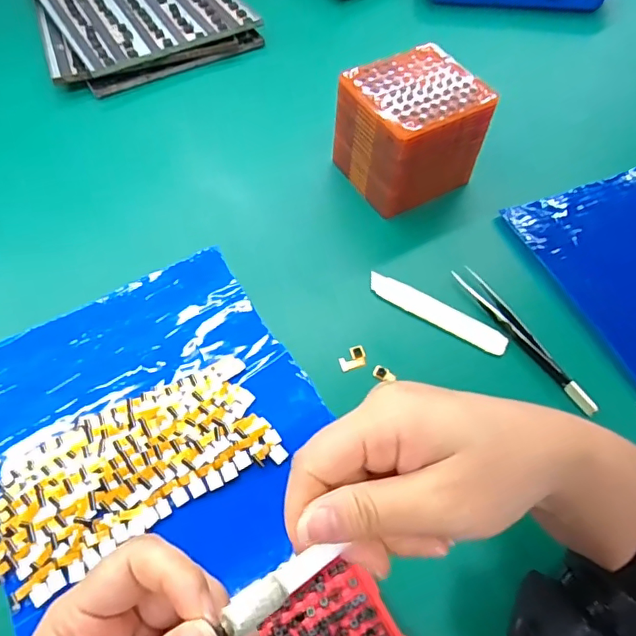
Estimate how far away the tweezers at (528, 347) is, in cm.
34.2
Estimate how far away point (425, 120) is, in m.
0.36
